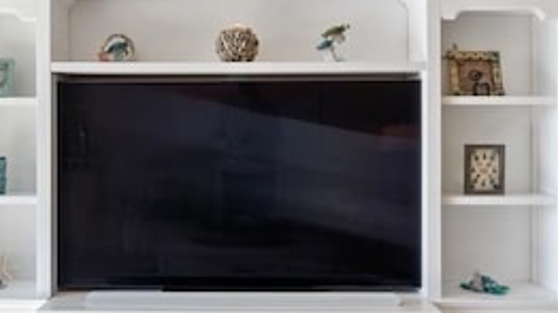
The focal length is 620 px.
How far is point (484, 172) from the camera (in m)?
2.578
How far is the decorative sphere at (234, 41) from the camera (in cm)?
245.9
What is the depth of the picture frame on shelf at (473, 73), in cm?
252.9
